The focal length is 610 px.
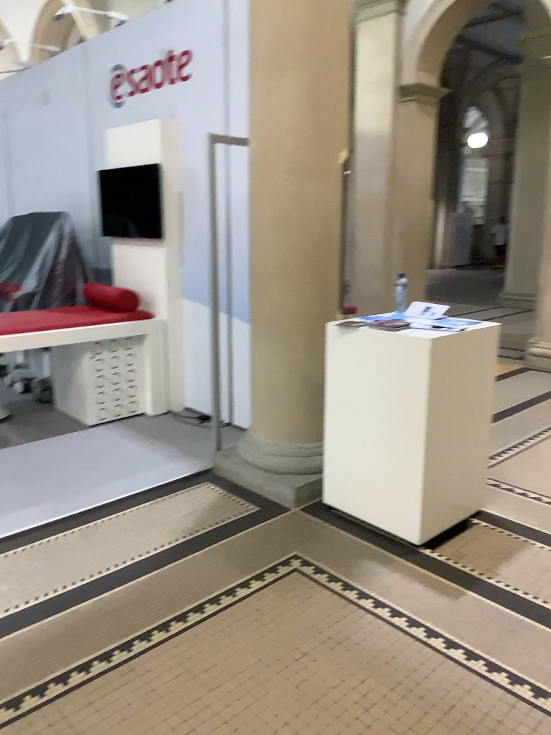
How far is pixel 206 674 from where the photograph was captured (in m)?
2.02

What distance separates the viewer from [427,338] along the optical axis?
105 inches

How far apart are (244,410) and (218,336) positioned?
59cm

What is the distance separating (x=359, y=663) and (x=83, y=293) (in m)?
3.55

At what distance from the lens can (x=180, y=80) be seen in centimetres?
438

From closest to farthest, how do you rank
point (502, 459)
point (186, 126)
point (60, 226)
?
point (502, 459) → point (186, 126) → point (60, 226)

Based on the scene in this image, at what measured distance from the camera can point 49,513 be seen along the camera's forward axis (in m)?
3.11

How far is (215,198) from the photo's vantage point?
4281mm

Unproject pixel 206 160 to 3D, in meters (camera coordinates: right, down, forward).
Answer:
(-0.48, -1.40, 4.30)

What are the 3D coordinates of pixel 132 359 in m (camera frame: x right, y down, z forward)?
(-1.09, 0.00, 4.65)

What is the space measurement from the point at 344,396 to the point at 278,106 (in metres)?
1.48

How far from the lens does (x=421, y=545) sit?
2.82 metres

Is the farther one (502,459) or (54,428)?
(54,428)

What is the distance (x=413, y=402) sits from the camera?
107 inches

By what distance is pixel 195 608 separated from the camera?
2371 millimetres

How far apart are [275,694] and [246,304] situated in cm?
238

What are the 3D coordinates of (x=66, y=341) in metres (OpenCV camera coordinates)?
(-1.43, -0.12, 4.17)

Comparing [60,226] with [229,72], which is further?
[60,226]

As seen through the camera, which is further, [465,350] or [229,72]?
[229,72]

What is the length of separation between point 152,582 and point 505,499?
195 cm

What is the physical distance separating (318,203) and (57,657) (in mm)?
2333

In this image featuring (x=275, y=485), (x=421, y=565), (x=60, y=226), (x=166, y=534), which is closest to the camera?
(x=421, y=565)

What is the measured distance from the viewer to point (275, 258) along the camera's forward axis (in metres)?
3.20
